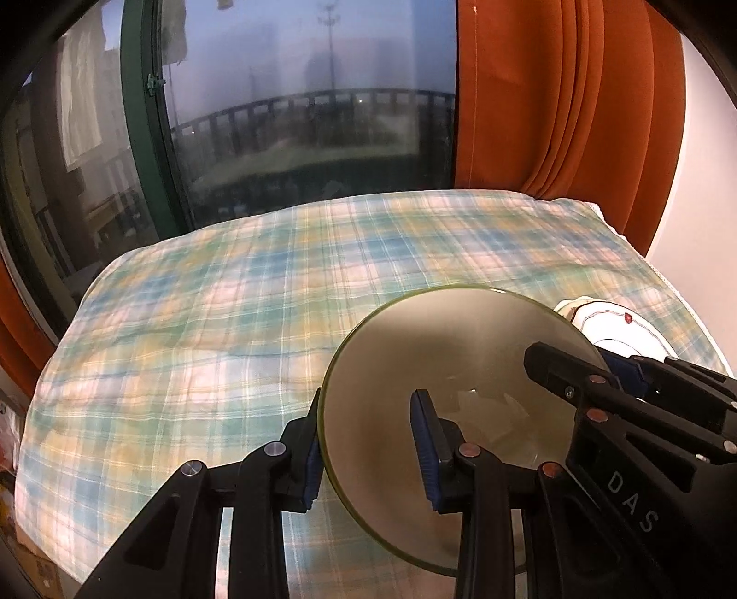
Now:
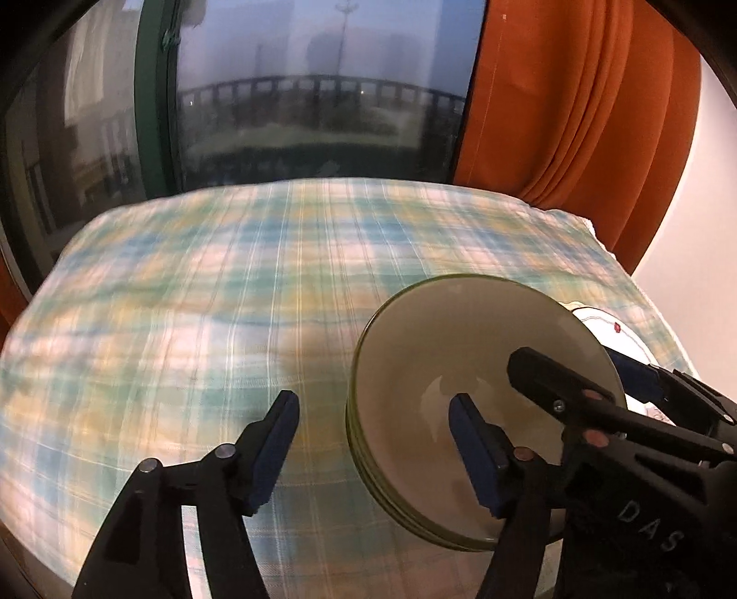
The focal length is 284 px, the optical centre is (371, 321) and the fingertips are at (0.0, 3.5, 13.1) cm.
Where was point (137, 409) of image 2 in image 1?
[166, 442]
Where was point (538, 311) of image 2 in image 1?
[527, 314]
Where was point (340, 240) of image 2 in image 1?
[344, 263]
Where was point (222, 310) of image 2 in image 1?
[236, 345]
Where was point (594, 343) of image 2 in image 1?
[585, 342]
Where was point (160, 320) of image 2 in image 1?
[181, 358]
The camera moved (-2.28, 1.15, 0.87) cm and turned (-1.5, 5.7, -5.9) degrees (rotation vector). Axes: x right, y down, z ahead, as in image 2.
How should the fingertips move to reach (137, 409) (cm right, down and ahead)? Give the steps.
In image 1: (166, 442)
Lens distortion: large, but it has little effect on this depth
Corrected for the turn = (166, 442) rotated by (1.5, -5.7, 5.9) degrees = (110, 418)
Shift in x = 110 - 137 = -27 px
Pixels from centre = 110 - 371 = -261 px
Depth = (focal length * move right - pixels from centre * move ahead) / shift = (284 * (-2.28) - (-261) * 0.87) / (-27) = (-647.52 - (-227.07)) / (-27) = -420.45 / (-27) = 15.6 cm
Right of the camera ~ -18.2 cm
Down from the camera ~ 6.8 cm
From the fingertips = (right, down, depth) - fingertips = (-18.2, 6.8, 15.6) - (0.0, 3.5, 13.1) = (-18.2, 3.3, 2.5) cm
Would the fingertips close on that exact spot? no
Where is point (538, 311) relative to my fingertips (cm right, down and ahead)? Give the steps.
In image 1: (527, 314)
Lens distortion: too large to triangulate
Depth ~ 13.5 cm
Right of the camera ~ 9.1 cm
Down from the camera ~ -0.6 cm
From the fingertips = (right, down, depth) - fingertips = (9.1, -0.6, 13.5) - (0.0, 3.5, 13.1) = (9.1, -4.1, 0.4) cm
Would the fingertips close on that exact spot? no
